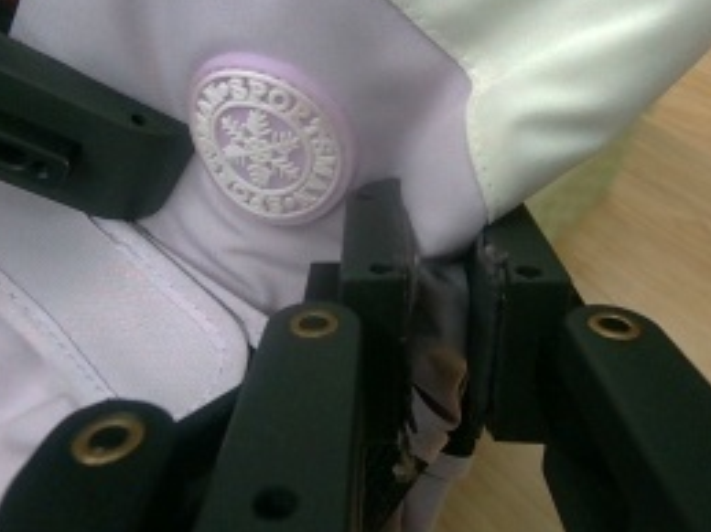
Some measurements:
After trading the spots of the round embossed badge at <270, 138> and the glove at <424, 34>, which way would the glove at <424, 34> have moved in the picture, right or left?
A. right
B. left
B.
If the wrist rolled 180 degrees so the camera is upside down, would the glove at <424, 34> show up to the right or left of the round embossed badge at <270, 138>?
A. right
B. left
B.
